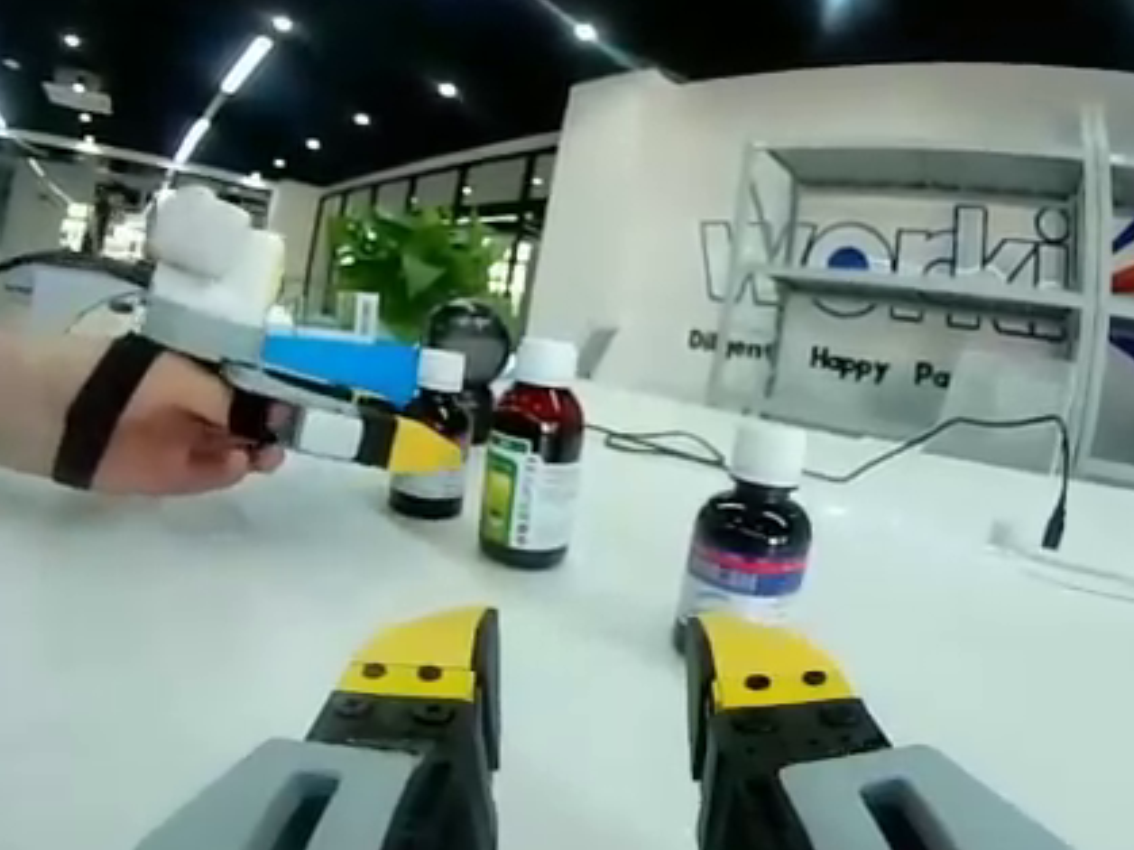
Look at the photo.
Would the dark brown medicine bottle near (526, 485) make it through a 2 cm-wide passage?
no
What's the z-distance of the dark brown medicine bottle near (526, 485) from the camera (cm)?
26.8 cm
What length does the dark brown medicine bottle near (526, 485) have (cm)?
11.6 cm
